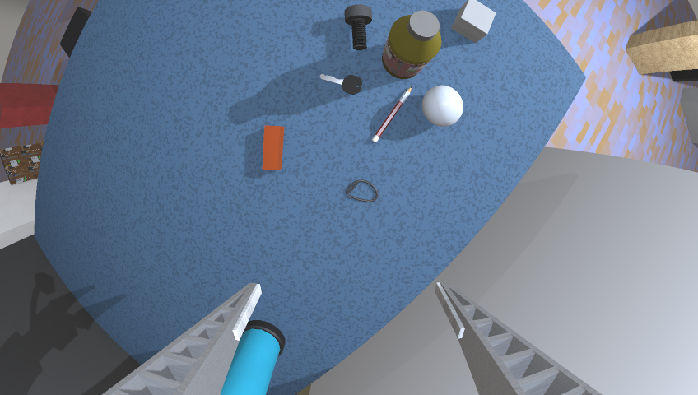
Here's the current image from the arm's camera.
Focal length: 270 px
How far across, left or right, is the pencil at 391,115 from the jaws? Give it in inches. 2.4 in right
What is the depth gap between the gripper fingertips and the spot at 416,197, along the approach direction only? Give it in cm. 26.8 cm
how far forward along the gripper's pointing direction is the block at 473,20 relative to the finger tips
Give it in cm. 23.0 cm
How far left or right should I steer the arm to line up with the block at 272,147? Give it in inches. 4.1 in left
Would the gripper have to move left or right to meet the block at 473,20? right
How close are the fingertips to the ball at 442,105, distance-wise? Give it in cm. 26.9 cm
